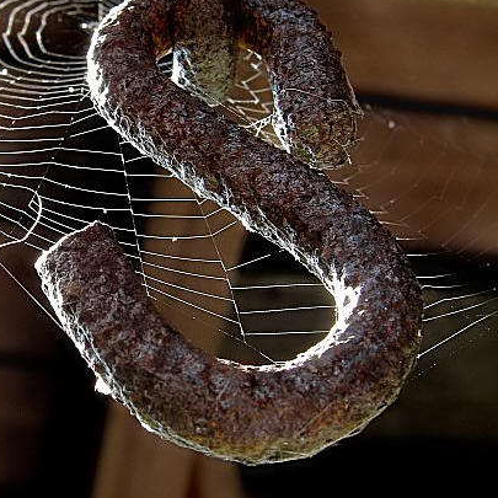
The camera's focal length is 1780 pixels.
Question: How wide is the curved hook shank @ (263, 209), for grasping purposes, in cm? Number only.
Answer: 5.3

Question: Estimate the actual length of the curved hook shank @ (263, 209). Use cm. Number only.
Answer: 8.0

Question: Say the depth of the curved hook shank @ (263, 209). Use cm. Number only.
Answer: 32.3

